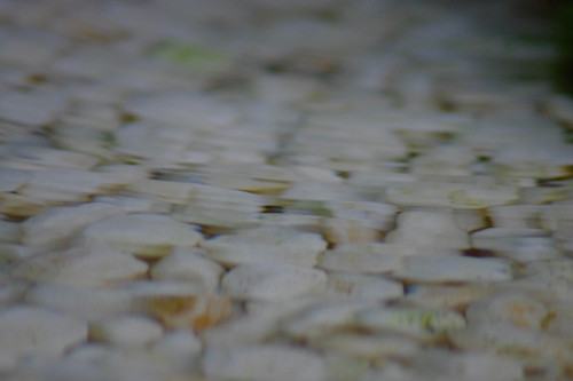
Prompt: Can you estimate how long the beige stone at pixel x=142, y=233 is? (in centimetres)
Response: 4.5 centimeters.

Prompt: Can you estimate how long the white pebble at pixel x=266, y=246 is? (in centimetres)
Response: 4.8 centimeters.

Prompt: Can you estimate how long the smooth stone at pixel x=81, y=267 is? (in centimetres)
Response: 4.9 centimeters.

